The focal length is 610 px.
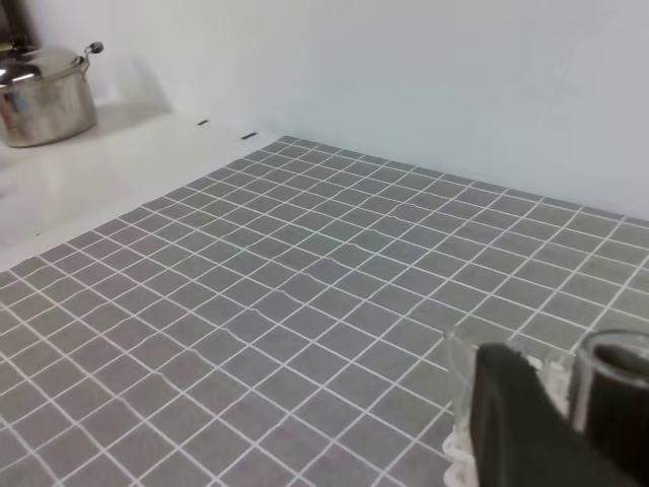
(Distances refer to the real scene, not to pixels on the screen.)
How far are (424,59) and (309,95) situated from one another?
226 mm

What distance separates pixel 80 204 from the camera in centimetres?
89.0

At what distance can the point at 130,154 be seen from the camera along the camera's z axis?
1.047 m

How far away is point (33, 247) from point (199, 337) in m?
0.332

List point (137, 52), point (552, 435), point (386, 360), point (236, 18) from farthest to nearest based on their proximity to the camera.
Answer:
point (137, 52), point (236, 18), point (386, 360), point (552, 435)

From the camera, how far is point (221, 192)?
0.876m

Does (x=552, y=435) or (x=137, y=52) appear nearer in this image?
(x=552, y=435)

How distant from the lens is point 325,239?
72.6 cm

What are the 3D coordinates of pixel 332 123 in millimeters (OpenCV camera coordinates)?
(28, -211, 950)

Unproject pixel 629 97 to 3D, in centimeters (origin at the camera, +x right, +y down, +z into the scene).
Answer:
(32.4, -16.6, 63.7)

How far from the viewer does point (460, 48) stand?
2.429ft

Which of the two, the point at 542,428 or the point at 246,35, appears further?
the point at 246,35

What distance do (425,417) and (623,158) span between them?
39.3 cm

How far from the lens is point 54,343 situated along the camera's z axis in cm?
60.9

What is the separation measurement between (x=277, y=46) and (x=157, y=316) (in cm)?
51.3

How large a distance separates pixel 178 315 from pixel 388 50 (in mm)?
446

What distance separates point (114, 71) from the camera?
4.341 ft

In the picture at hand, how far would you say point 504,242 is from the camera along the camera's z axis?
2.216ft

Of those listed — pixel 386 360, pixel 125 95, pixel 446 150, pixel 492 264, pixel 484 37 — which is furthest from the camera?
pixel 125 95

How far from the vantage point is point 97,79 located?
138.2 centimetres

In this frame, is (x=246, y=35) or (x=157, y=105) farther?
(x=157, y=105)

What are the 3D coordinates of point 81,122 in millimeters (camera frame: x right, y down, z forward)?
(-437, -260, 1171)

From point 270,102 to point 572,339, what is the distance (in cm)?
66.4
